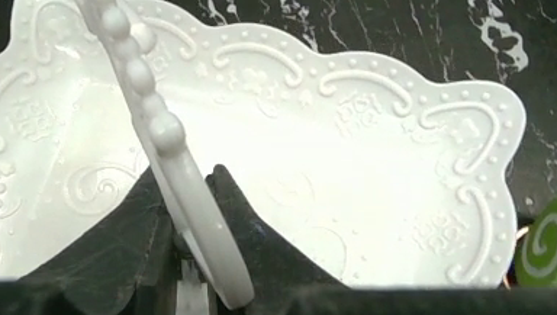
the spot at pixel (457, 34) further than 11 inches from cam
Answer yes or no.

Yes

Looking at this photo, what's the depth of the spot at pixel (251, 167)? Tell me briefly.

Roughly 6.6 inches.

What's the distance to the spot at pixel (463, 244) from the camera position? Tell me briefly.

About 6.5 inches from the camera.

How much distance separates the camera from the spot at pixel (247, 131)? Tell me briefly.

6.7 inches from the camera.

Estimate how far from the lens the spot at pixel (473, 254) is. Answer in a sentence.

That's 6.4 inches.

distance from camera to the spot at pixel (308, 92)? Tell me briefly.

6.8 inches.

